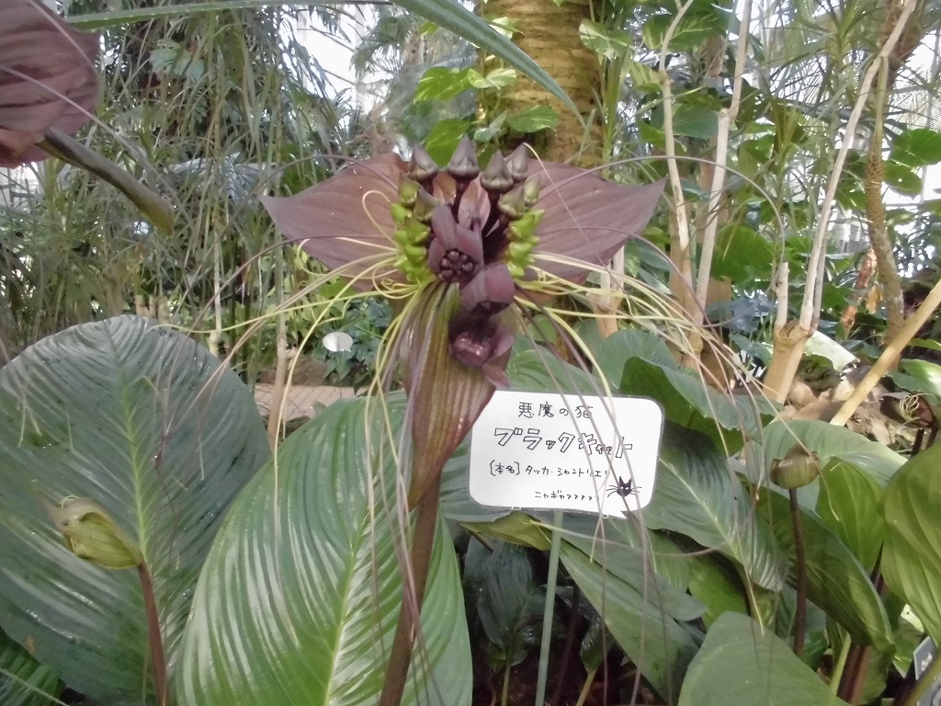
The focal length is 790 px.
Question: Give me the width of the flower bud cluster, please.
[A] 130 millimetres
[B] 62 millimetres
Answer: B

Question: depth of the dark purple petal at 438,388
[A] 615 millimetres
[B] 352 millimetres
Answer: B

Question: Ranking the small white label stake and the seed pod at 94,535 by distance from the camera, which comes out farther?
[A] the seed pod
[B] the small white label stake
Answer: B

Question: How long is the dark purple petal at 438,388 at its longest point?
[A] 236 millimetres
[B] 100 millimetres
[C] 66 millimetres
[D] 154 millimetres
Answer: B

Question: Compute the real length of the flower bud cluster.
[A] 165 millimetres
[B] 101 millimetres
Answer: B

